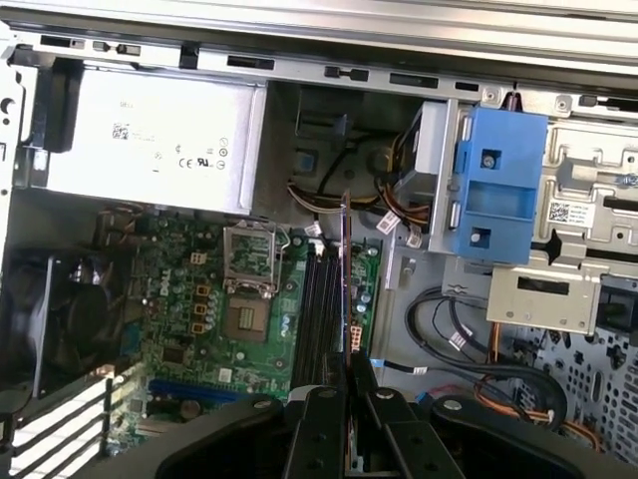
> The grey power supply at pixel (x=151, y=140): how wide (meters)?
0.075 meters
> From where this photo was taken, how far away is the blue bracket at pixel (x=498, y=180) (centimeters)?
21.2 centimeters
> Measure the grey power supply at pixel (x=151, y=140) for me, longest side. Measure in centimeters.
10.9 centimeters
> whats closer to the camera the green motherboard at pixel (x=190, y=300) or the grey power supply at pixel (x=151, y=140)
The grey power supply
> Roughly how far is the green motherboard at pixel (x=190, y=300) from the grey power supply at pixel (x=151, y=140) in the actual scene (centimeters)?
18.8 centimeters
